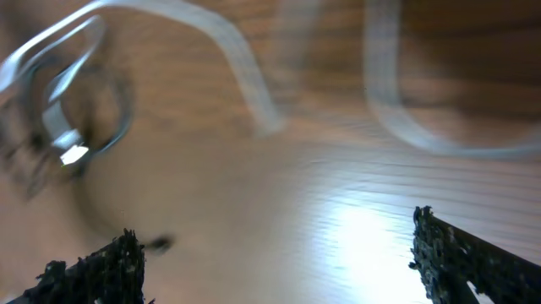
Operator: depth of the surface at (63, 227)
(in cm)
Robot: 37.6 cm.
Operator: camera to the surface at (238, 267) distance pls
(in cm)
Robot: 21.6 cm.
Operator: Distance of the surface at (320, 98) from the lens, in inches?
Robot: 6.1 in.
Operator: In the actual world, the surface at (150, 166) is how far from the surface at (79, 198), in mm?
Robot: 157 mm.
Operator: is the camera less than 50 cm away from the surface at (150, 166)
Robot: Yes.
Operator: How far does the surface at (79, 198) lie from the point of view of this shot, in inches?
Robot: 13.0 in.
